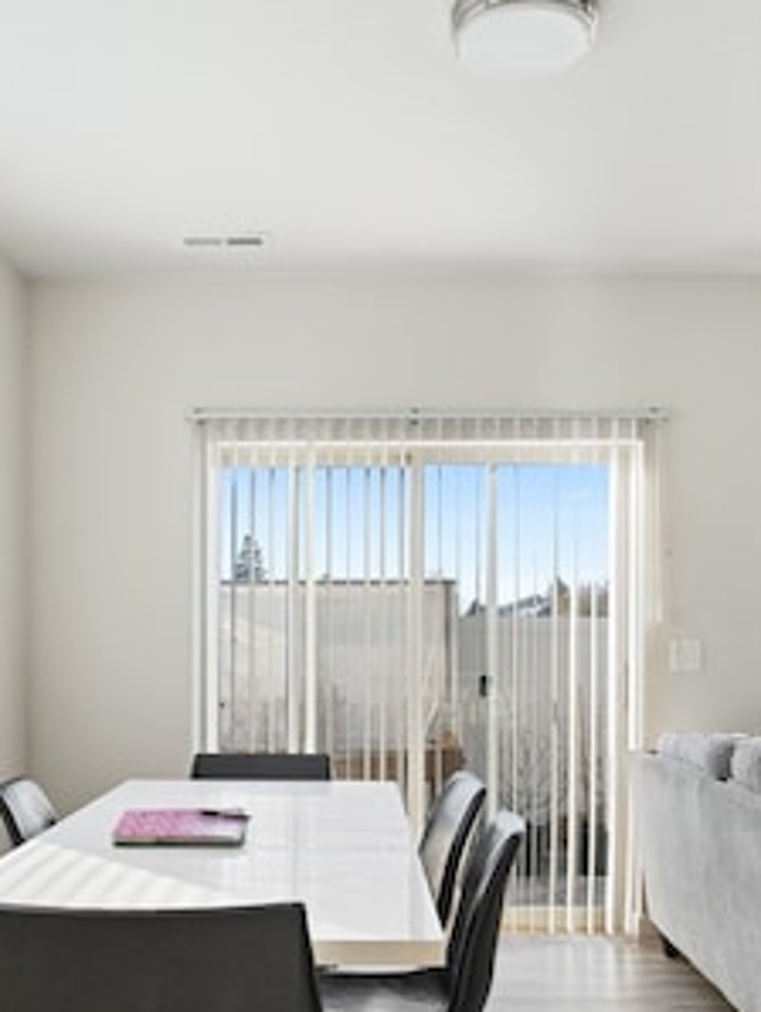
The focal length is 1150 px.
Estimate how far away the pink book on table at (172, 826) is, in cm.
245.1
